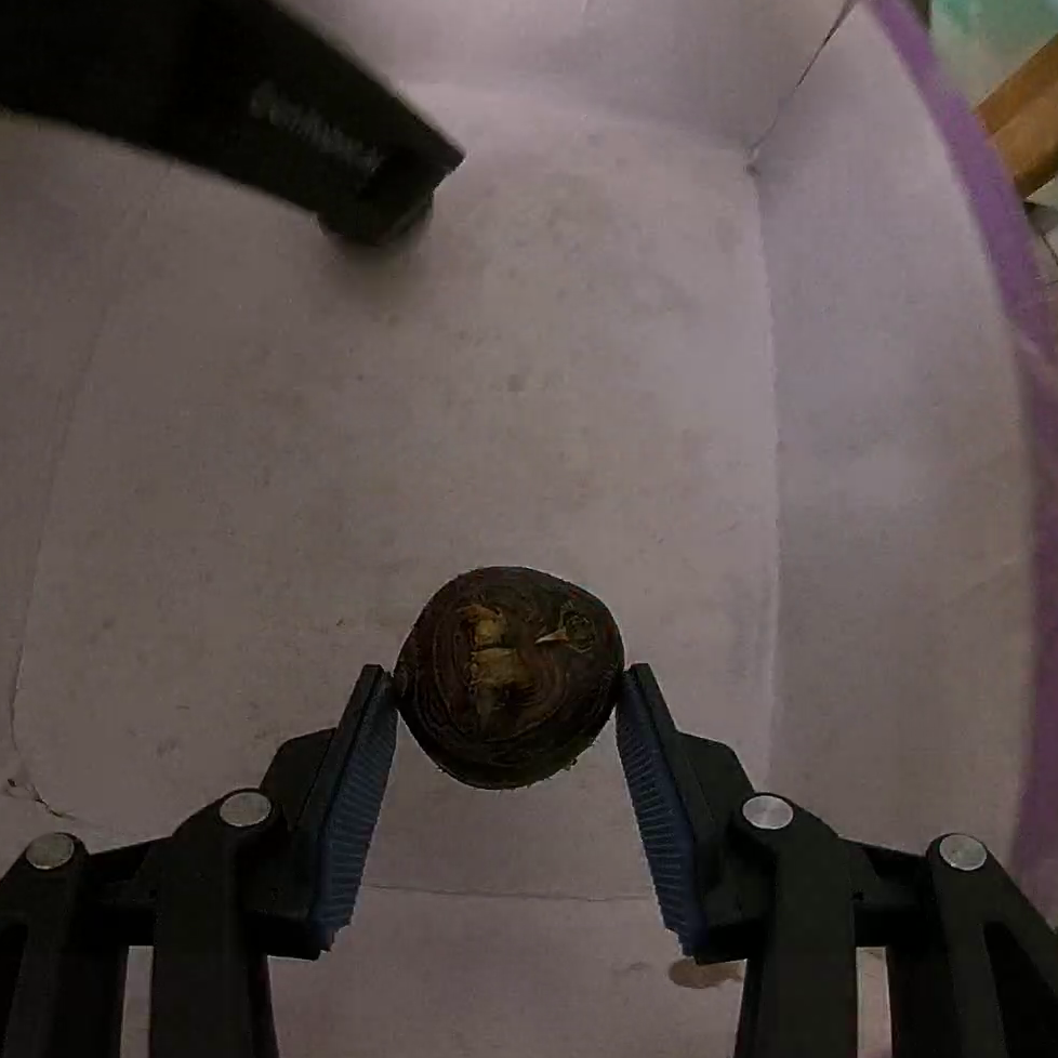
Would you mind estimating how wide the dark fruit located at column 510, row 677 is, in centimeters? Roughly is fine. 4 cm
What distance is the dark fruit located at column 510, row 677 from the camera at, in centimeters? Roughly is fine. 11 cm
